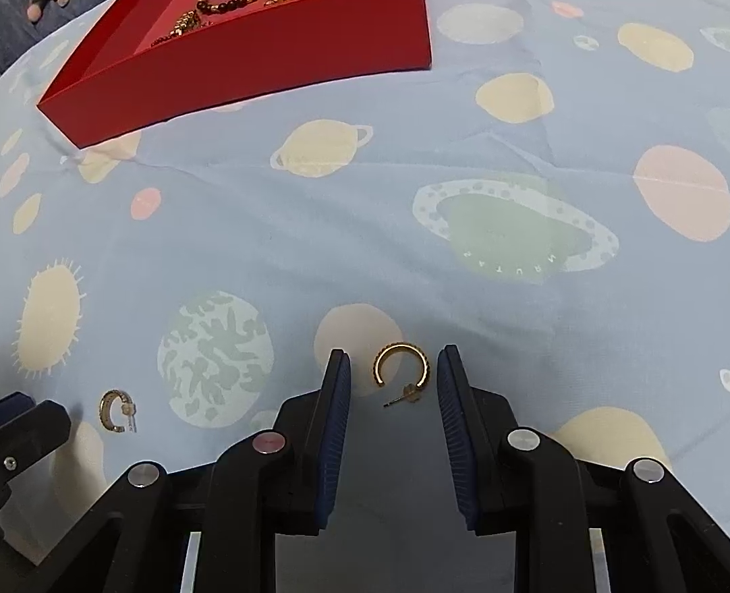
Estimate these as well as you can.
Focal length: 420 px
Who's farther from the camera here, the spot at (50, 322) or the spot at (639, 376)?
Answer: the spot at (50, 322)
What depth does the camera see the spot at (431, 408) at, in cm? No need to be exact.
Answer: 12cm
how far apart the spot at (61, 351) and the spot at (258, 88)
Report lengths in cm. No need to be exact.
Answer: 17cm
